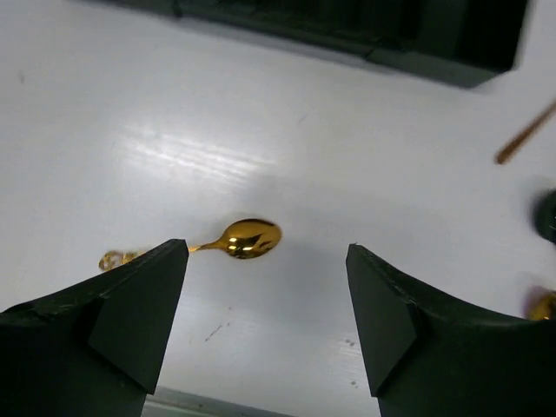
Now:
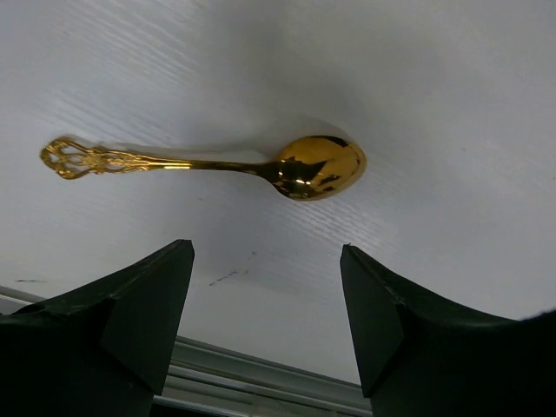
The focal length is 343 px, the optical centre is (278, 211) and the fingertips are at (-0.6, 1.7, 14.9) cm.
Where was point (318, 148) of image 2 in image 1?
[252, 227]
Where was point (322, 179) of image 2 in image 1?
[260, 244]
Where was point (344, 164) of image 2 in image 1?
[272, 235]
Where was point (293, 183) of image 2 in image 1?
[242, 250]
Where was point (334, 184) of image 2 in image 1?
[269, 246]
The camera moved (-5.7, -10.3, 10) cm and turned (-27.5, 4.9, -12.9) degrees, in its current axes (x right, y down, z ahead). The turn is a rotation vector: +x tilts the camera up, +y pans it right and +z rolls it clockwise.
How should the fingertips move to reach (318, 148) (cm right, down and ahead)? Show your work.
Same point in image 1: (252, 227)
Lens distortion: small
Corrected for the turn = (252, 227) rotated by (27.5, -4.9, 12.9) degrees = (235, 42)
Shift in y = 42 − 148 = -106 px
Pixels from centre = 42 − 211 = -169 px
Depth = (focal length × move down − pixels from centre × move ahead) / shift = (343 × (-10.3) − (-169) × 10) / (-106) = (-3532.9 − (-1690)) / (-106) = -1842.9 / (-106) = 17.4 cm
Right of the camera = (x − centre x) × depth / focal length = (318 − 278) × 17.4 / 343 = 2.0 cm
Down from the camera = (y − centre y) × depth / focal length = (148 − 211) × 17.4 / 343 = -3.2 cm
Offset = (right, down, depth) − fingertips = (2.0, -3.2, 17.4) − (-0.6, 1.7, 14.9) = (2.6, -4.9, 2.5) cm
Between the fingers? no
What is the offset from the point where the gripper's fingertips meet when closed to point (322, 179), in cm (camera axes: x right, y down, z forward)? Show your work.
Same point in image 1: (260, 244)
Lens distortion: small
Corrected for the turn = (260, 244) rotated by (27.5, -4.9, 12.9) degrees = (240, 64)
Shift in y = 64 − 179 = -115 px
Pixels from centre = 64 − 211 = -147 px
Depth = (focal length × move down − pixels from centre × move ahead) / shift = (343 × (-10.3) − (-147) × 10) / (-115) = (-3532.9 − (-1470)) / (-115) = -2062.9 / (-115) = 17.9 cm
Right of the camera = (x − centre x) × depth / focal length = (322 − 278) × 17.9 / 343 = 2.3 cm
Down from the camera = (y − centre y) × depth / focal length = (179 − 211) × 17.9 / 343 = -1.7 cm
Offset = (right, down, depth) − fingertips = (2.3, -1.7, 17.9) − (-0.6, 1.7, 14.9) = (2.9, -3.4, 3.0) cm
Between the fingers? no
